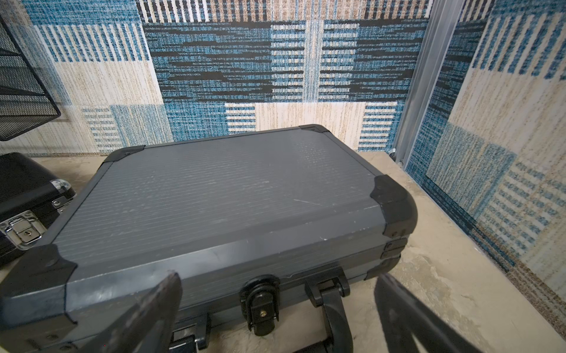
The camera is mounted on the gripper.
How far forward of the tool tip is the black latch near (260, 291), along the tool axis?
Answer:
Around 1.5 in to go.
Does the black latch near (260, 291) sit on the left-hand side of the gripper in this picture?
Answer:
yep
